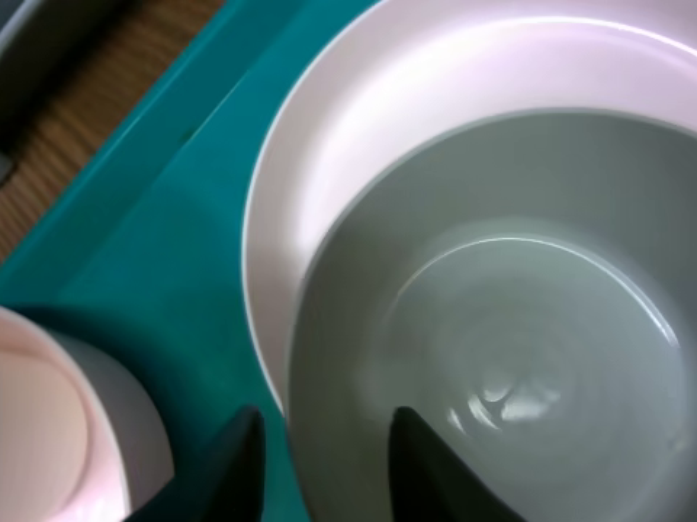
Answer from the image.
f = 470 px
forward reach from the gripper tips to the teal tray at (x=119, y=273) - 80 millimetres
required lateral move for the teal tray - left
